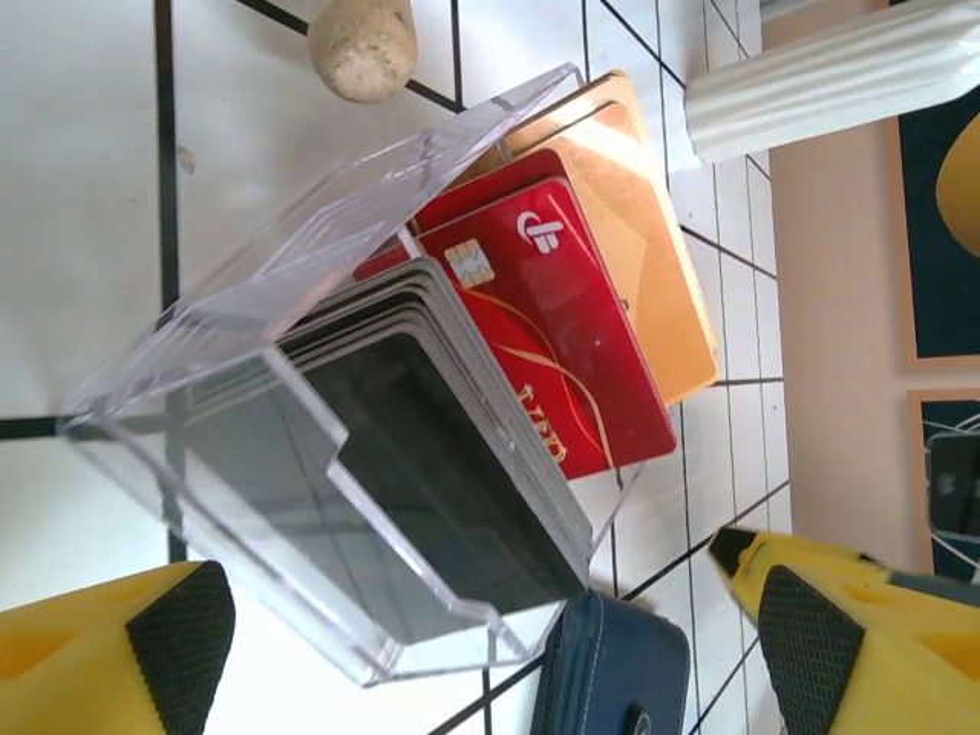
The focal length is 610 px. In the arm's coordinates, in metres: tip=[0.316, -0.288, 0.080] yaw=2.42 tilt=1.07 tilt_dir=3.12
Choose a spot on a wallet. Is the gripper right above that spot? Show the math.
Wallet: at (617, 659)
Where the gripper would land: (243, 550)
Gap right in the picture ~ 0.156 m
Gap up in the picture ~ -0.060 m
Picture right, in the arm's axes = (cos(yaw), sin(yaw)) = (cos(2.42), sin(2.42)) = (-0.751, 0.661)
Picture up, in the arm's axes = (-sin(yaw), cos(yaw)) = (-0.661, -0.751)
Move = gap right * picture right + gap up * picture up = 0.156 * (-0.751, 0.661) + (-0.060) * (-0.661, -0.751) = (-0.077, 0.148) m
New position = tip + move = (0.316, -0.288) + (-0.077, 0.148) = (0.239, -0.140) m
Distance to move = sqrt((-0.077)**2 + 0.148**2) = 0.167 m
Lined up (within 0.02 m)? 0.167 >= 0.02, so no
